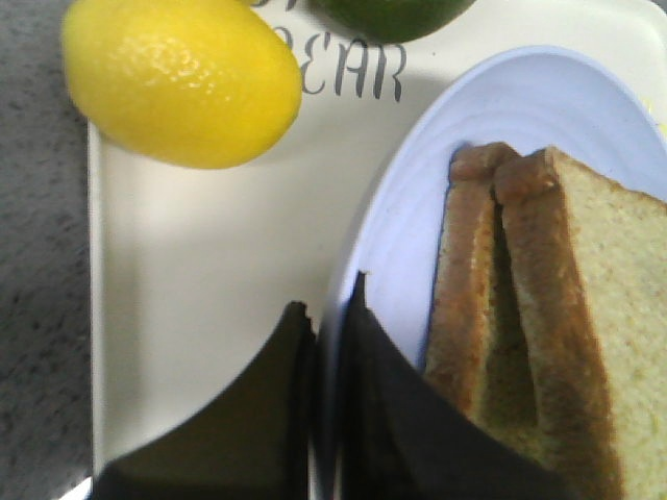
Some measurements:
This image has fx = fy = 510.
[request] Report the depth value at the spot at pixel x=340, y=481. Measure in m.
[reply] 0.103 m
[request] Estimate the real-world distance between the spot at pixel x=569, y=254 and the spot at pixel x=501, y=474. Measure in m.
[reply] 0.104 m
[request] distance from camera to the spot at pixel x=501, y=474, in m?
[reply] 0.061 m
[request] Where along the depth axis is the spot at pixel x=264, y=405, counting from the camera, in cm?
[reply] 7.7 cm
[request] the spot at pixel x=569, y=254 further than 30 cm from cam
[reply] No
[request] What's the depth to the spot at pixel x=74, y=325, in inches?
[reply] 6.8 in
